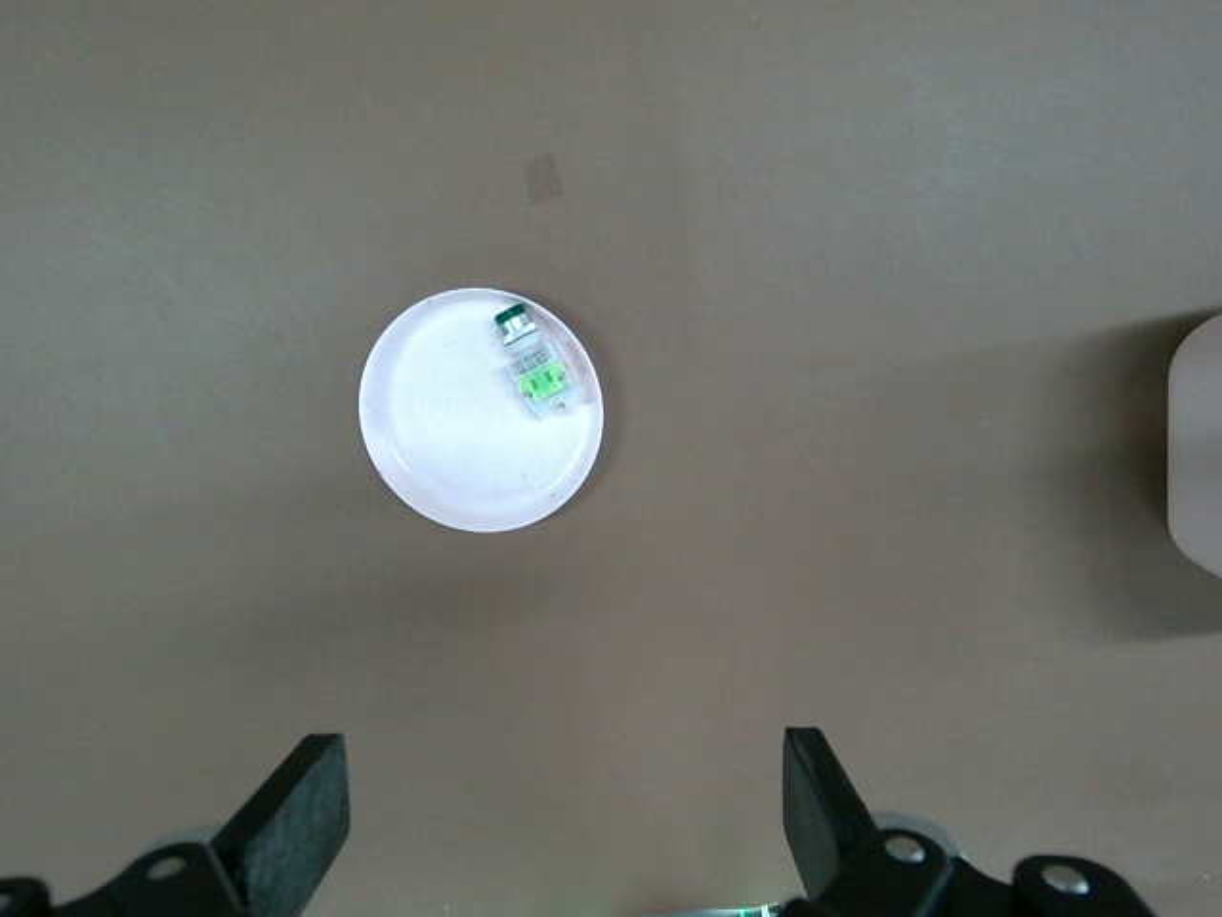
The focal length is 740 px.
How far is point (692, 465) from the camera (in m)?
0.576
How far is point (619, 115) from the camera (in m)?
0.522
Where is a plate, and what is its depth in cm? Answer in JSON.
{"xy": [455, 440], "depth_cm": 57.7}
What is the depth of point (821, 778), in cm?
12.7
